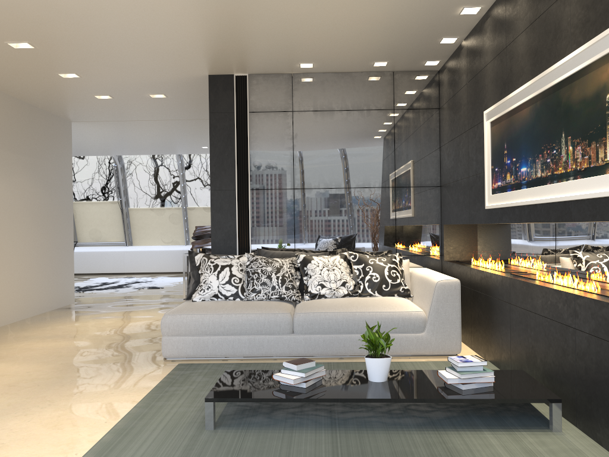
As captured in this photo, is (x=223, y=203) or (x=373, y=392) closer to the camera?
(x=373, y=392)

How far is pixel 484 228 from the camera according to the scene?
18.4 feet

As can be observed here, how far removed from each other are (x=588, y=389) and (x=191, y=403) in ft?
7.76

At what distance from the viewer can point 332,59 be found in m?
5.49

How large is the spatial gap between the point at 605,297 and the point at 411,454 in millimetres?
1310

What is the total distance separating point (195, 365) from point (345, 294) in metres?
1.60

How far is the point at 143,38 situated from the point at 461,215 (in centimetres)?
342

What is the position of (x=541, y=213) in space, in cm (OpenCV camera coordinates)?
(151, -10, 336)

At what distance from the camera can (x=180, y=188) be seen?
13433 mm

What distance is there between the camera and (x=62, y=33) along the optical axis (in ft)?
15.3

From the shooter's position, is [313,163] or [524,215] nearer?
[524,215]

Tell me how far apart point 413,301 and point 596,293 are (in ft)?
7.98

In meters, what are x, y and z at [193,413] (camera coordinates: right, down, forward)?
(-0.69, 1.15, 3.28)

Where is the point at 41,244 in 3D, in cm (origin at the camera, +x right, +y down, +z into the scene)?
(-372, 22, 745)

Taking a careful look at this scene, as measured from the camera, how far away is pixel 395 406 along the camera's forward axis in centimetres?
335

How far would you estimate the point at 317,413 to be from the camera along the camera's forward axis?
3.24 m

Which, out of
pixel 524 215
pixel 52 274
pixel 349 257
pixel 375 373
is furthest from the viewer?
pixel 52 274

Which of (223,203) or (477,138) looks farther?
(223,203)

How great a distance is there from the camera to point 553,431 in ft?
9.50

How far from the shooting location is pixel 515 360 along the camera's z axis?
3.83 meters

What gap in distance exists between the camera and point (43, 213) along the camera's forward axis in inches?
296

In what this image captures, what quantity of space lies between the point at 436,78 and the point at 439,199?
136cm

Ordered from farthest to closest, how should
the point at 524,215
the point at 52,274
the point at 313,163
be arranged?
the point at 52,274
the point at 313,163
the point at 524,215
